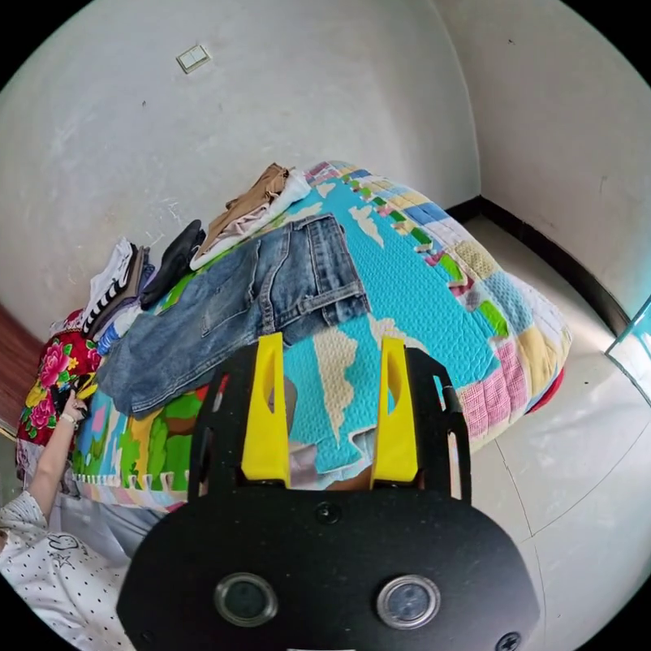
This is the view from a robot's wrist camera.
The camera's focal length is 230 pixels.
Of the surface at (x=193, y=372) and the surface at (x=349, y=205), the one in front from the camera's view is the surface at (x=193, y=372).
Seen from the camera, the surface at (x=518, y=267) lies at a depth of 95.6 cm.
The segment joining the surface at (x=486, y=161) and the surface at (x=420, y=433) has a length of 164.9 cm.
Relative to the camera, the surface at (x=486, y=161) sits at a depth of 95.6 cm.
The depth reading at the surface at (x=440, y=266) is 26.1 cm.
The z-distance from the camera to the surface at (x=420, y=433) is 6.7 cm.
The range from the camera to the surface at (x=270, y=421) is 7.1 cm.
